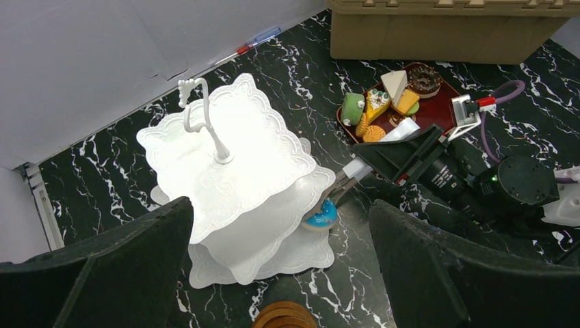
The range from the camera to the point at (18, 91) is 51.9 centimetres.
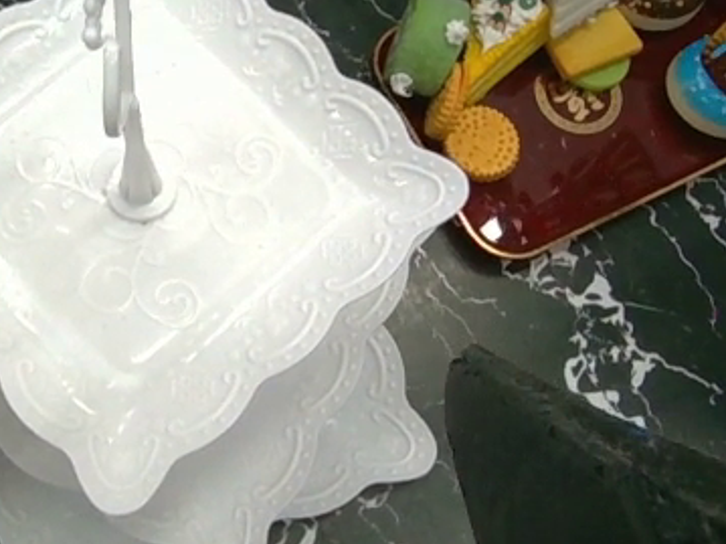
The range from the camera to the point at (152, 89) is 27.0 centimetres.
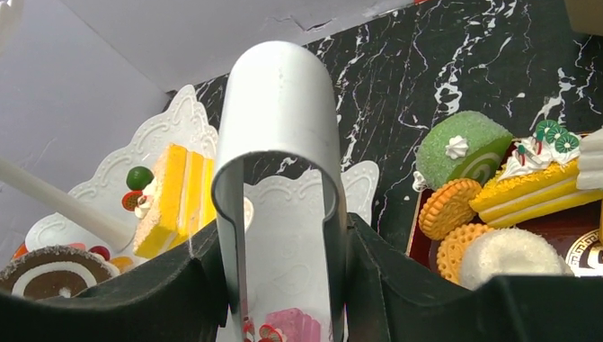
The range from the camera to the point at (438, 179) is 25.7 centimetres.
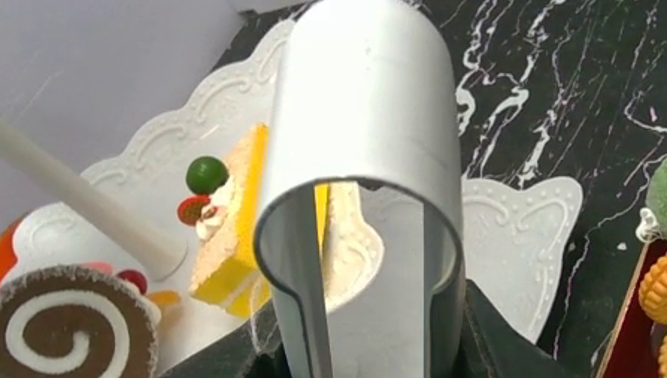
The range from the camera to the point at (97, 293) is 23.4 centimetres.
